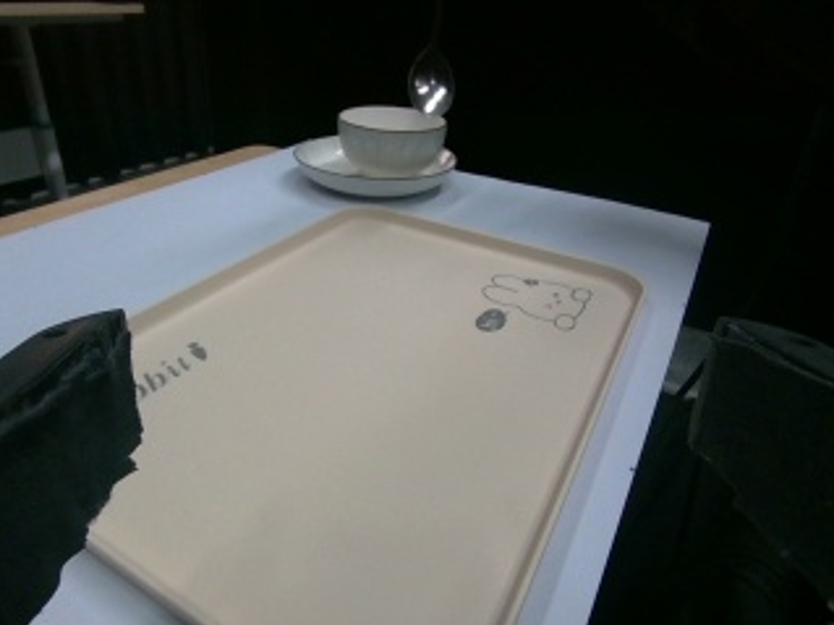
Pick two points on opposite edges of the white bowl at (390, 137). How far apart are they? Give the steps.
Actual size ≈ 10.3 cm
Opposite edges: (341, 139), (443, 139)
Size in pixels = 443 − 341 = 102 px
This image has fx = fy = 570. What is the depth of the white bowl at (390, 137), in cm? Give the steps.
Depth = focal length × actual size / size in pixels = 570 × 10.3 / 102 = 57.6 cm
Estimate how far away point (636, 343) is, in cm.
37.1
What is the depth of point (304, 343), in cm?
35.4
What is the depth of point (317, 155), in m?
0.638
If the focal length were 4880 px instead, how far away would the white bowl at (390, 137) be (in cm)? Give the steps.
Depth = focal length × actual size / size in pixels = 4880 × 10.3 / 102 = 492.8 cm
